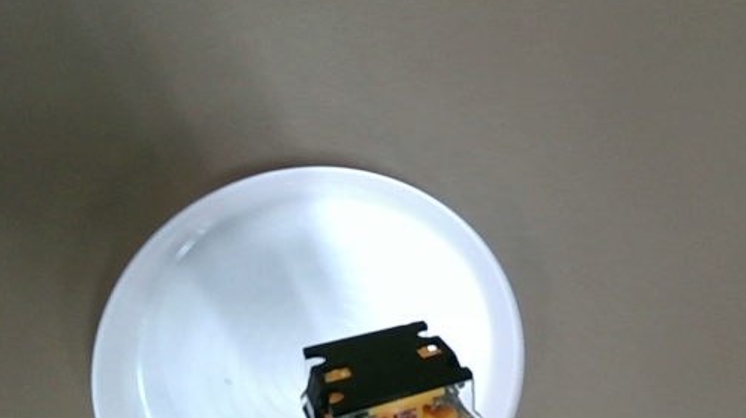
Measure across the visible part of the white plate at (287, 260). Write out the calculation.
Actual size: about 17.9 cm
Edge pixels: (93, 401), (498, 264)
Size in pixels = sqrt((498 - 93)^2 + (401 - 264)^2) = 428 px
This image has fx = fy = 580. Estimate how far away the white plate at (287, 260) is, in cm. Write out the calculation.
Depth = focal length * actual size / size in pixels = 580 * 17.9 / 428 = 24.3 cm
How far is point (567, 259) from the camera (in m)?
0.297
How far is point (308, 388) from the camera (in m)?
0.138
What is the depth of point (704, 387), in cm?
33.5
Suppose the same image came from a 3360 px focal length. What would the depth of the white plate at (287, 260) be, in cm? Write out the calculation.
Depth = focal length * actual size / size in pixels = 3360 * 17.9 / 428 = 140.5 cm
